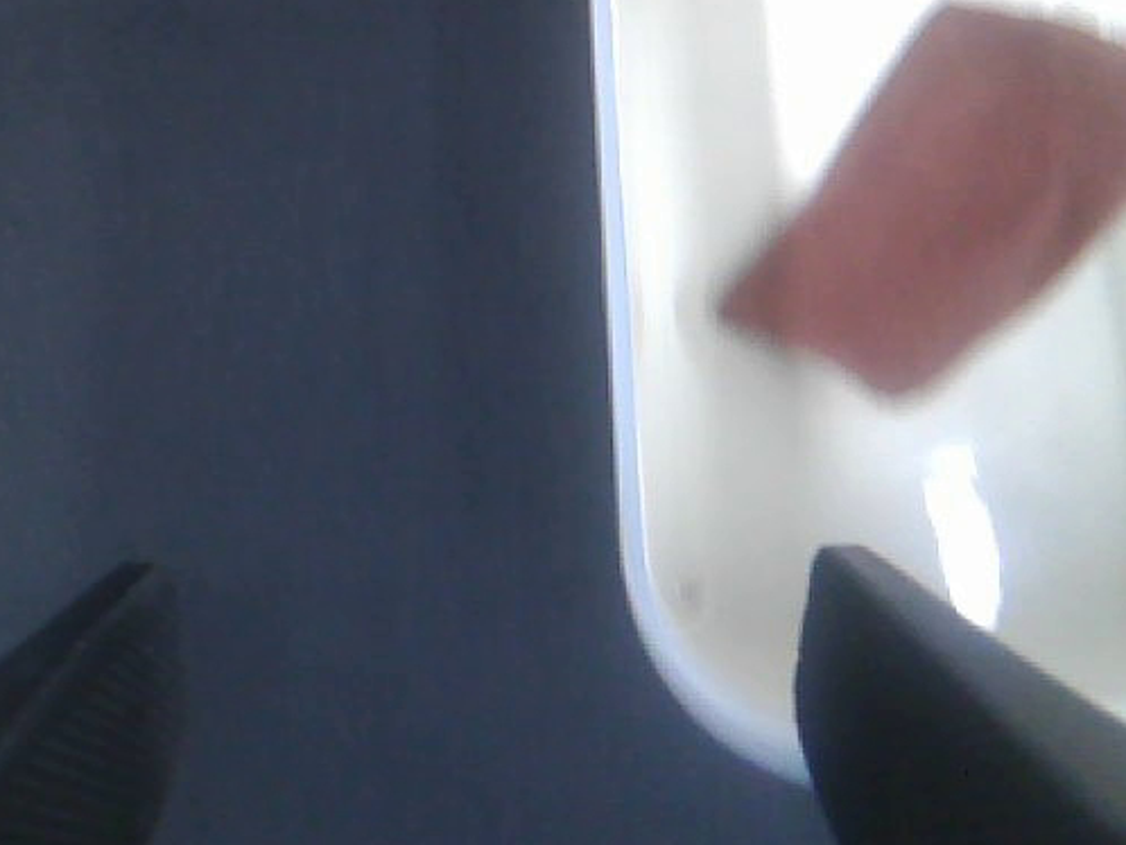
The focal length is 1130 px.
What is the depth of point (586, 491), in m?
0.47
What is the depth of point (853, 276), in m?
0.45
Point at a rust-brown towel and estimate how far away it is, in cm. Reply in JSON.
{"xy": [1014, 129], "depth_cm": 43.9}
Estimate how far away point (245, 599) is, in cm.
47.6
